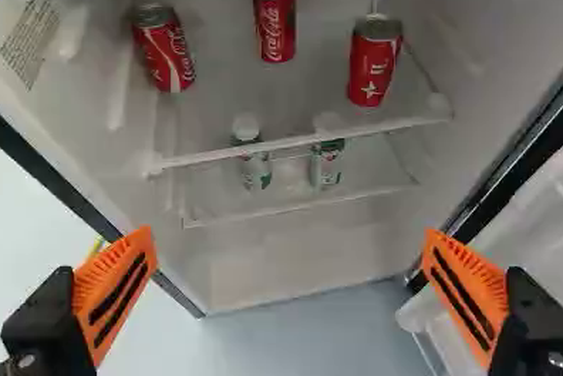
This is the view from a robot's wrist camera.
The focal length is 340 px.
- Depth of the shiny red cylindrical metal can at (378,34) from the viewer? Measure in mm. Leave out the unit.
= 382
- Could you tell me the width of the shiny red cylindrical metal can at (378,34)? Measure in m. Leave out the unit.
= 0.051
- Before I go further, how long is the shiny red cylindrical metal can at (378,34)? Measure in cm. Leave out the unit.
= 10.8
